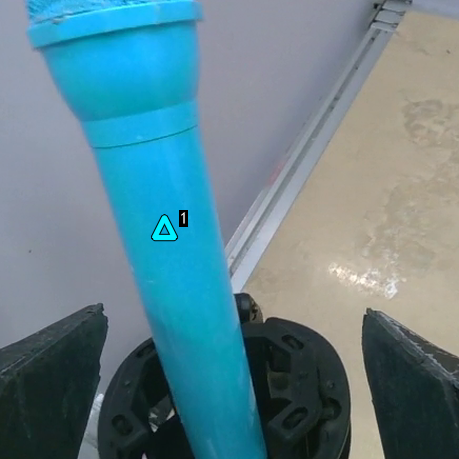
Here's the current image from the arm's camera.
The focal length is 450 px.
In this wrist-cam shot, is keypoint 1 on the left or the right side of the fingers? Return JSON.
{"result": "left"}
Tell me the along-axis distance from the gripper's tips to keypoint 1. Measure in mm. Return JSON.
{"result_mm": 13}
